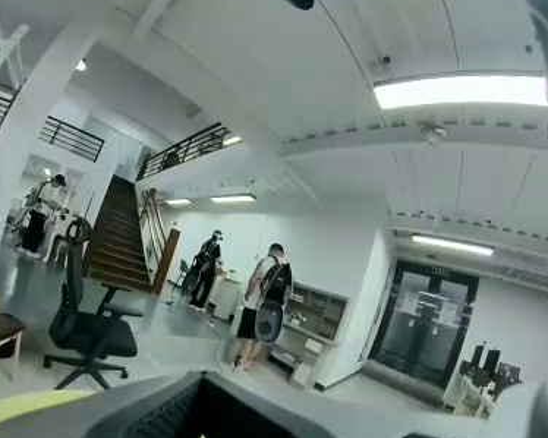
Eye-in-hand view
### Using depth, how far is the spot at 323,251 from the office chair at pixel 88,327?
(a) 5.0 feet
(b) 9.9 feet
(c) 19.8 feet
b

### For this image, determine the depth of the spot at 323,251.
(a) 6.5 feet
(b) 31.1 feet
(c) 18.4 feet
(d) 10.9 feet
d

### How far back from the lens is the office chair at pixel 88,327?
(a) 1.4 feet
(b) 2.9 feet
b

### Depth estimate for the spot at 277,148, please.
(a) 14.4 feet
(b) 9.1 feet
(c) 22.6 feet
b

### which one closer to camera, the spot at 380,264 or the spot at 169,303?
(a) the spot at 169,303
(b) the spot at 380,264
a

